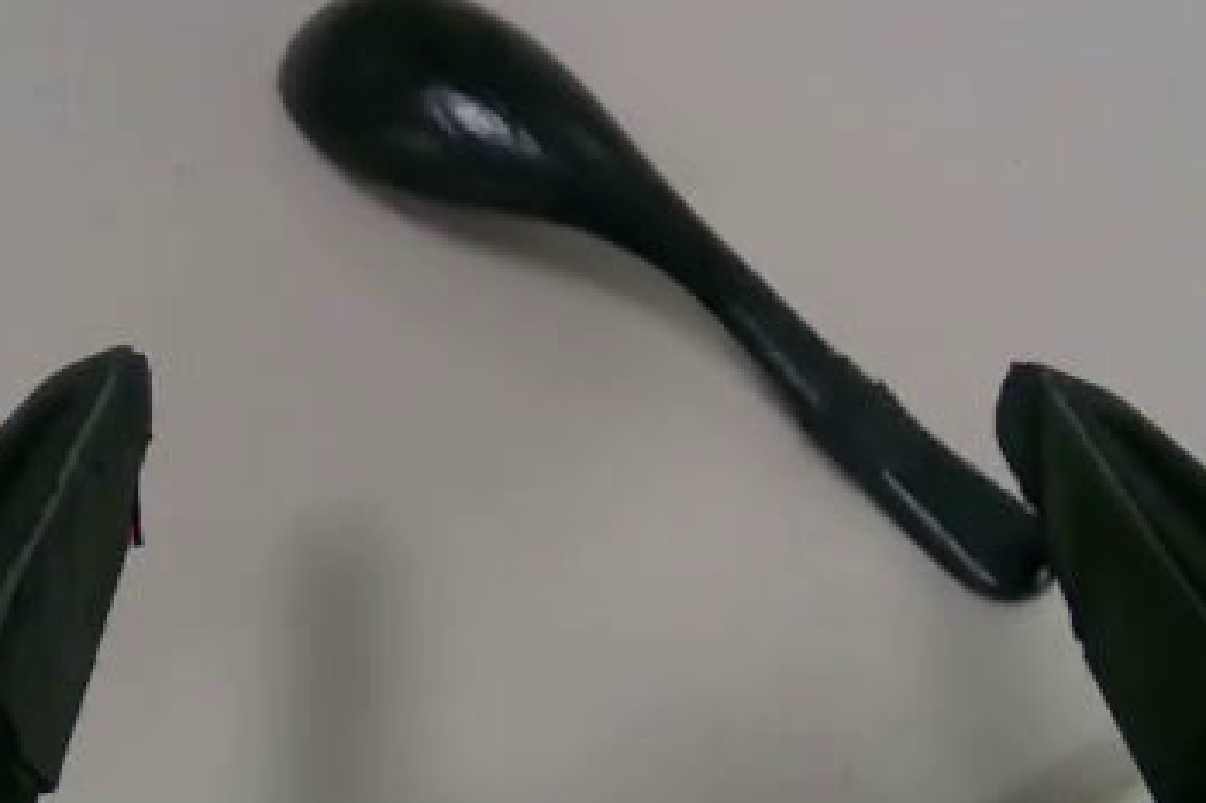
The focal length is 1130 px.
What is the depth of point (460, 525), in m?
0.206
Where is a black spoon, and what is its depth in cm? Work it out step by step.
Position in the image: (428, 98)
Endpoints: (311, 20), (947, 445)
Size in the image = sqrt((947 - 311)^2 + (445 - 20)^2) = 765 px
Actual size ≈ 14.8 cm
Depth = focal length * actual size / size in the image = 1130 * 14.8 / 765 = 21.9 cm
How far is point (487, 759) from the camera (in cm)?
19.5
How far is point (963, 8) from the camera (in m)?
0.271
